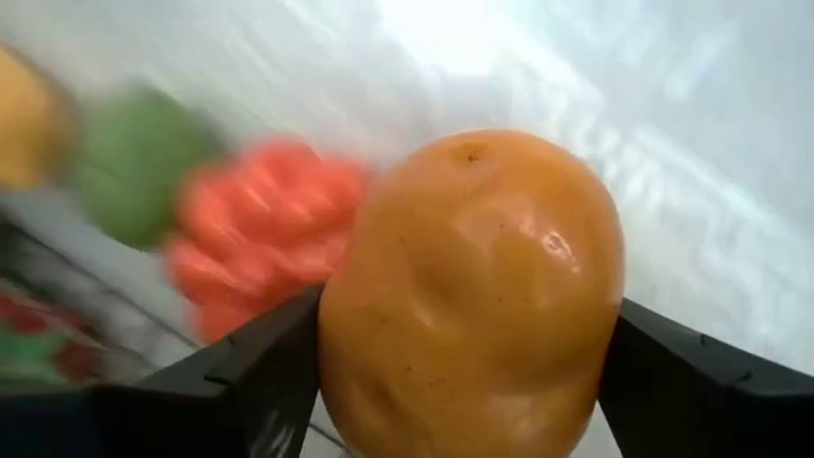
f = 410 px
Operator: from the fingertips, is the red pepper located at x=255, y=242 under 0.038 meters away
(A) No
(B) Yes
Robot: (A)
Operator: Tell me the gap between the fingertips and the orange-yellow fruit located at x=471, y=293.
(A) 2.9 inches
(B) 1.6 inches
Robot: (B)
